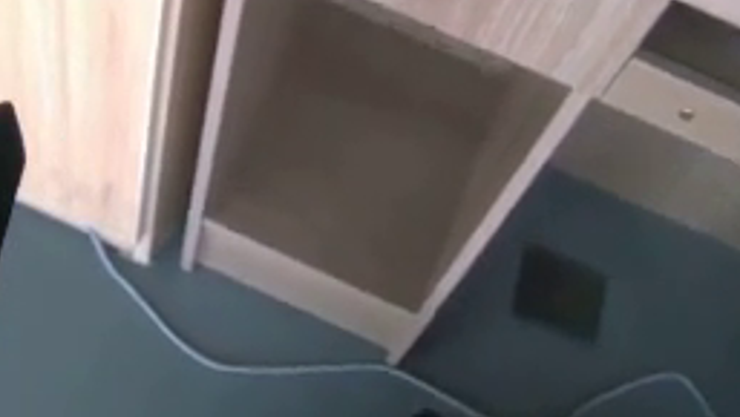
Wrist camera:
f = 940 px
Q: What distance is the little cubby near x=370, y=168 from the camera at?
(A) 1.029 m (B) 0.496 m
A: A
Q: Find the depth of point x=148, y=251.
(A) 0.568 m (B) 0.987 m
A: B
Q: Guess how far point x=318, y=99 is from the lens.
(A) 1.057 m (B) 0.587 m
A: A
